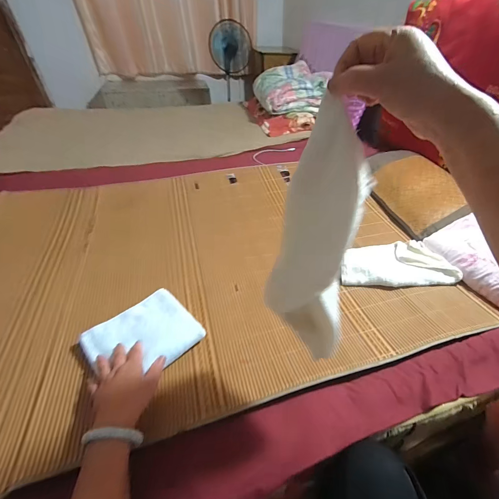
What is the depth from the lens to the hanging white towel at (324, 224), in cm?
35.2
